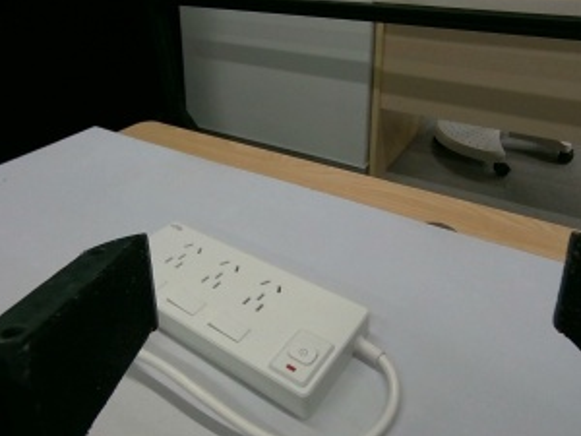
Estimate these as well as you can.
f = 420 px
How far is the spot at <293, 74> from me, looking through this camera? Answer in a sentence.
The z-distance from the camera to the spot at <293, 74> is 164.1 cm.
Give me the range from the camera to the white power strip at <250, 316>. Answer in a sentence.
The estimated depth of the white power strip at <250, 316> from the camera is 30.8 cm.
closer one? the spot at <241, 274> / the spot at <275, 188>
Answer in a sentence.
Weighing the spot at <241, 274> against the spot at <275, 188> for camera distance, the nearer is the spot at <241, 274>.
